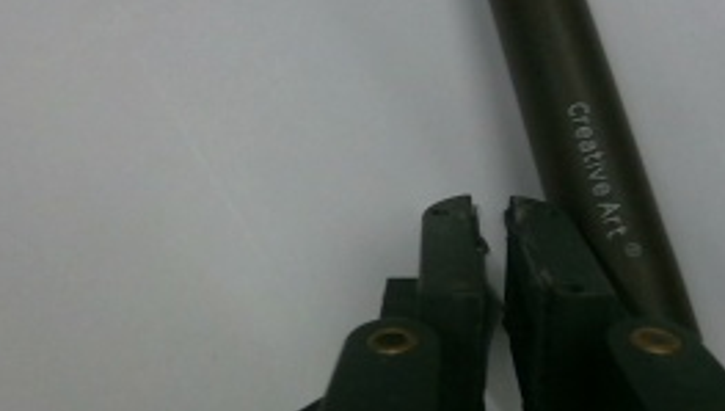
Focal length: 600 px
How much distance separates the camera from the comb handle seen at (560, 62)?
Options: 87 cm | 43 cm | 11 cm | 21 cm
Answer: 11 cm
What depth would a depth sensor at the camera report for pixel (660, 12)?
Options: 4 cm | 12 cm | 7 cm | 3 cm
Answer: 12 cm
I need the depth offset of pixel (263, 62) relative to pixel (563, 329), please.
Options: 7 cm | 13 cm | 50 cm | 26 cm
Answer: 7 cm
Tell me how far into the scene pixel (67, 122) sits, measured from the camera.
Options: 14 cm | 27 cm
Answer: 14 cm
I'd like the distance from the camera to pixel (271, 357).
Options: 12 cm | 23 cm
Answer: 12 cm
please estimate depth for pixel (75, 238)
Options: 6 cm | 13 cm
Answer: 13 cm
